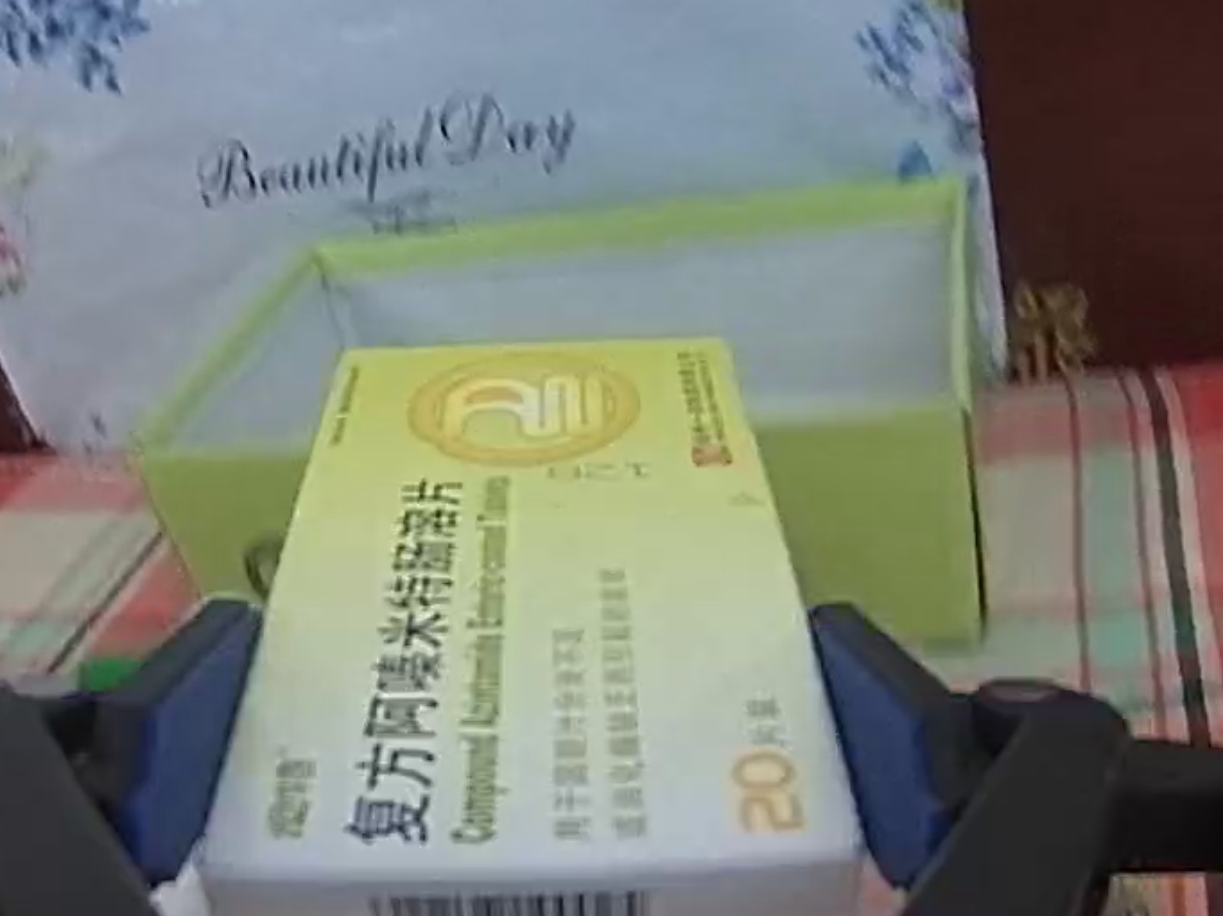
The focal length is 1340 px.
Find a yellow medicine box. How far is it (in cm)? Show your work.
Position in the image: (549, 630)
Opposite edges: (250, 674), (814, 655)
Span in pixels = sqrt((814 - 250)^2 + (674 - 655)^2) = 564 px
Actual span: about 5.3 cm
Distance from the camera = focal length * actual span / span in pixels = 1340 * 5.3 / 564 = 12.6 cm
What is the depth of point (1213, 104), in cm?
45.0
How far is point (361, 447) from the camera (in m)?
0.154
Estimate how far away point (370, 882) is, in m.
0.101
